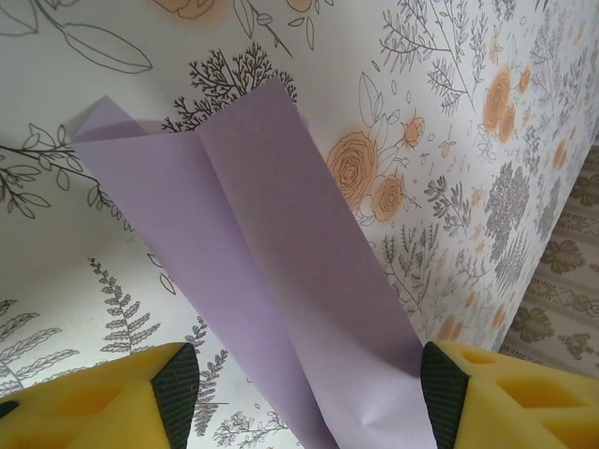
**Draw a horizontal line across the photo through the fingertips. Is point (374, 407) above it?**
No.

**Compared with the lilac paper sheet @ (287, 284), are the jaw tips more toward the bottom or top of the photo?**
The jaw tips are nearer the bottom of the photo than the lilac paper sheet @ (287, 284).

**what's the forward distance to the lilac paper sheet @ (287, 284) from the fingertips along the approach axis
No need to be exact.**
0.02 m or so.

